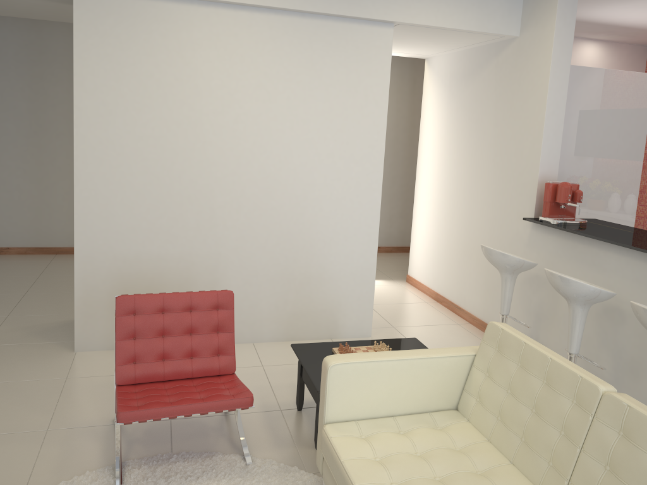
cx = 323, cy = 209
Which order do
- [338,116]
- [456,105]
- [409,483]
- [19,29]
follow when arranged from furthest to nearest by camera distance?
[19,29] > [456,105] > [338,116] > [409,483]

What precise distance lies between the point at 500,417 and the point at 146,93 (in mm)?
3300

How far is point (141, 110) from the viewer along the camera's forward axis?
168 inches

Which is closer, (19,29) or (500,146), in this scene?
(500,146)

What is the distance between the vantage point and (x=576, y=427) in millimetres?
2176

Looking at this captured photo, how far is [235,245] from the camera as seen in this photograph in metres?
4.62

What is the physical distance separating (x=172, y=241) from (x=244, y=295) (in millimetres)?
755

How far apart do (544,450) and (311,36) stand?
343cm

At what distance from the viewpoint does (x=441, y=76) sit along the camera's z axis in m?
6.33

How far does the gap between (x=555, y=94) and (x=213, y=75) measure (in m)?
2.78

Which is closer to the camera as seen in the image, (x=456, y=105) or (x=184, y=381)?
(x=184, y=381)

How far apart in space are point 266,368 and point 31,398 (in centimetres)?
161

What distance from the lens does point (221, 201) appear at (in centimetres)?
453

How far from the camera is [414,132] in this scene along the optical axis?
863 centimetres

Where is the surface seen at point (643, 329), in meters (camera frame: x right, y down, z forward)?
(2.08, 0.78, 3.64)

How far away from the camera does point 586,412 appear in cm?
216

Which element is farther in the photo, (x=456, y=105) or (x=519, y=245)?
(x=456, y=105)

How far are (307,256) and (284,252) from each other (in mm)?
211

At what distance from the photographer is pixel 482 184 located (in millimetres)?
5485

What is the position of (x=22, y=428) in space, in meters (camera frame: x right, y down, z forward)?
(-1.77, 1.29, 3.29)

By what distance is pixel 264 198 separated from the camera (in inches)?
182

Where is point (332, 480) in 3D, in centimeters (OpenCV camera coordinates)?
(4, 123, 253)

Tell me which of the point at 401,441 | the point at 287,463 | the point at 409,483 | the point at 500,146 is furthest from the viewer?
the point at 500,146
